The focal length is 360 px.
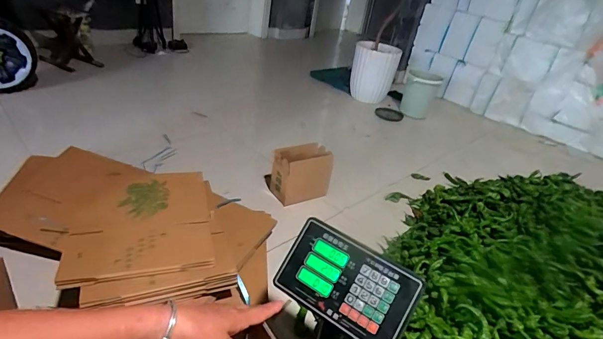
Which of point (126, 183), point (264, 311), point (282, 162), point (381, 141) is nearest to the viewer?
point (264, 311)

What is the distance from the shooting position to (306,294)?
0.658m

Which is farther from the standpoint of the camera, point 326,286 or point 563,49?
point 563,49

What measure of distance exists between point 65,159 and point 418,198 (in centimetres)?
129.3

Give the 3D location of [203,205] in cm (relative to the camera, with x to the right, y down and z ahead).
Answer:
(-27.7, 10.0, 101.2)

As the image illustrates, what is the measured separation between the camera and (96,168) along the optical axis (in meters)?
1.119

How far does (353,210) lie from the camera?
1.353 metres

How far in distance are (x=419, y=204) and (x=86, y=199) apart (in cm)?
116.2

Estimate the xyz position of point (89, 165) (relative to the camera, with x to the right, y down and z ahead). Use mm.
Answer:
(-666, -13, 1129)

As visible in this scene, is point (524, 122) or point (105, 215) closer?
point (105, 215)

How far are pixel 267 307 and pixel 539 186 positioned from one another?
50.64 inches

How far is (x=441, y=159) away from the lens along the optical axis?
2.035m

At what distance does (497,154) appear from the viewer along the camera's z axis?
211.4cm

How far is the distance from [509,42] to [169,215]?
8.061 ft

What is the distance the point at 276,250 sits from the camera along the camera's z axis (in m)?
1.163

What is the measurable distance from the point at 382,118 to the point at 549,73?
1100 mm

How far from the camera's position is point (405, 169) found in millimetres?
1930

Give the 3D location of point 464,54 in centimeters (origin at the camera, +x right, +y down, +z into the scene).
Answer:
(116.9, -82.7, 257.4)

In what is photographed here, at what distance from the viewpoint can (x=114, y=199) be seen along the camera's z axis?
0.980 meters

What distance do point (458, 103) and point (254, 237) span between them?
2105mm

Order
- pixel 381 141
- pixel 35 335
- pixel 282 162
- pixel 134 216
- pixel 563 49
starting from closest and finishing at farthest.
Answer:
pixel 35 335
pixel 134 216
pixel 282 162
pixel 381 141
pixel 563 49

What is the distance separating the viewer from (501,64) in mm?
2419

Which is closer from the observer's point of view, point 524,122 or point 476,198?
point 476,198
